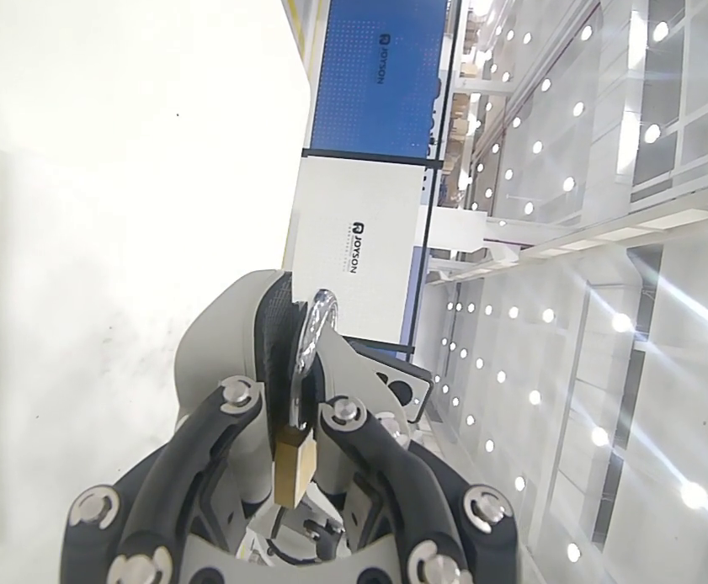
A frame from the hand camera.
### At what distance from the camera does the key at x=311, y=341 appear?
About 0.4 feet

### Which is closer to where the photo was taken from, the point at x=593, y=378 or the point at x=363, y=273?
The point at x=363, y=273

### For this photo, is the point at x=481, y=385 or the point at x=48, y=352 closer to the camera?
The point at x=48, y=352

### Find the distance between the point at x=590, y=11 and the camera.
About 17.2 feet

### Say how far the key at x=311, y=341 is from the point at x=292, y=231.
About 10.2 feet

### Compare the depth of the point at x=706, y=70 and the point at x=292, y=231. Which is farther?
The point at x=706, y=70

